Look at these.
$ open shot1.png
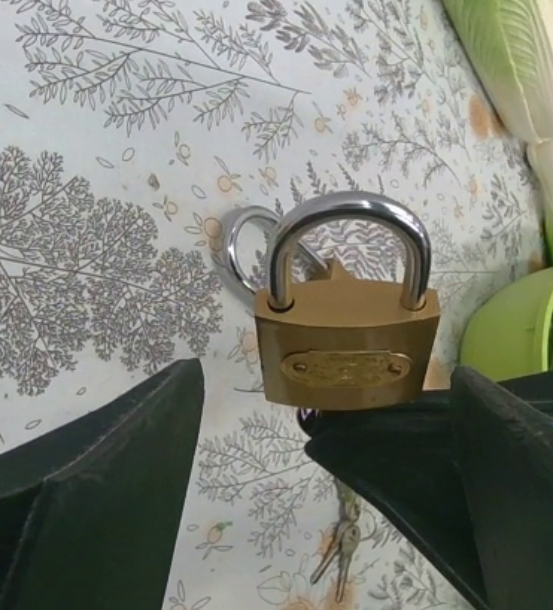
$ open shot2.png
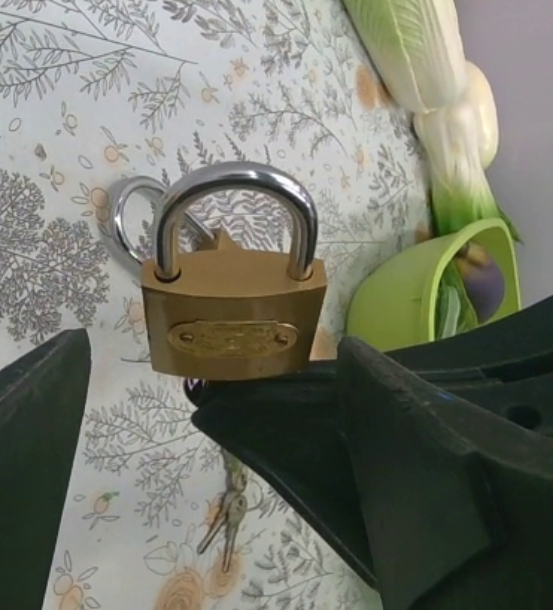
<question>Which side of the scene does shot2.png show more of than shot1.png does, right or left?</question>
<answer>right</answer>
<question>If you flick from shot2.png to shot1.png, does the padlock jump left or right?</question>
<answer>right</answer>
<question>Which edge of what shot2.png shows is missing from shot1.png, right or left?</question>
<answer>right</answer>
